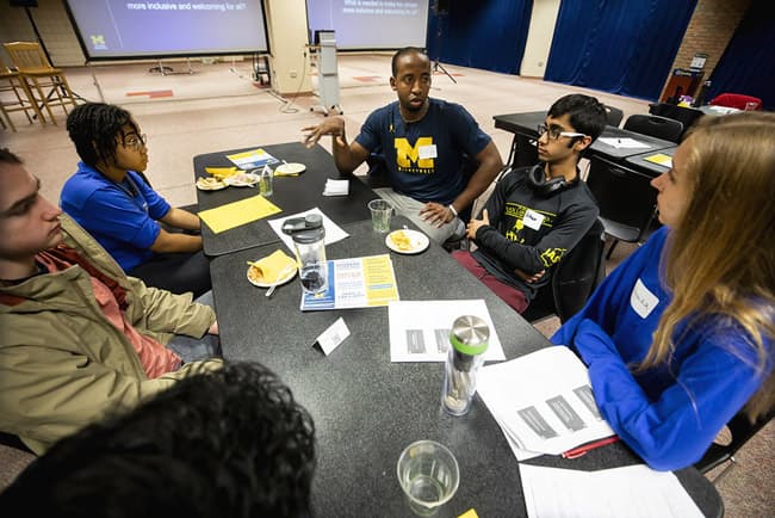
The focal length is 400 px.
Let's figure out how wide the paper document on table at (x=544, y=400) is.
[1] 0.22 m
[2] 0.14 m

1

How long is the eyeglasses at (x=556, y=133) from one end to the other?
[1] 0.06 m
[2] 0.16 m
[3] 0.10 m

2

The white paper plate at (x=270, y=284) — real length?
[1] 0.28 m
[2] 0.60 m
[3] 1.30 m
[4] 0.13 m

4

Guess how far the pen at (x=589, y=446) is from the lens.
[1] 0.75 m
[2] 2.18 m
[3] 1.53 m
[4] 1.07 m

1

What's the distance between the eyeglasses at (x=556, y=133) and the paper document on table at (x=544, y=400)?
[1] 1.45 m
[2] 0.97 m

2

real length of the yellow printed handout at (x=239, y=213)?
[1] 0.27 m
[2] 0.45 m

1

